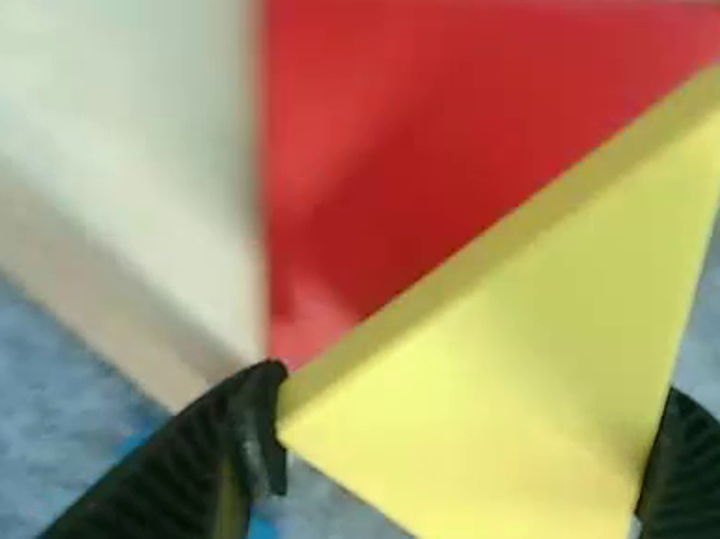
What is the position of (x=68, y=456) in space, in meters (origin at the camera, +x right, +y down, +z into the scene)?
(-0.054, 0.034, 0.158)

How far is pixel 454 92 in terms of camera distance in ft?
0.38

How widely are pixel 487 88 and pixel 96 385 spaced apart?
0.09m

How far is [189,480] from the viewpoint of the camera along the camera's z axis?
0.10 m

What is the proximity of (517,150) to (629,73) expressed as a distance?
1.8 cm

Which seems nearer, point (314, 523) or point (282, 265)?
point (282, 265)

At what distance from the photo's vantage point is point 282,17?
0.11 meters

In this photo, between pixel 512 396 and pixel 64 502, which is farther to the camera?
pixel 64 502

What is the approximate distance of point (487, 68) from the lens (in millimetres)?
113

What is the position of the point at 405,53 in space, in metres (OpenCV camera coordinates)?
(0.006, -0.029, 0.113)

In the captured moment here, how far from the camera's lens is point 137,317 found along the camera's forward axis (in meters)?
0.14

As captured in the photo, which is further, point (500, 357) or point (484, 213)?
point (484, 213)

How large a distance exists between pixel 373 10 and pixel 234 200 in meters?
0.04

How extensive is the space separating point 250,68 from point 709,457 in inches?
3.13

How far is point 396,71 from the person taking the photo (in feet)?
0.37

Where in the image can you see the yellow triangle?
[541, 351]

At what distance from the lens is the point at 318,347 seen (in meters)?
0.14

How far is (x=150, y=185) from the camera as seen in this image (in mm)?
130
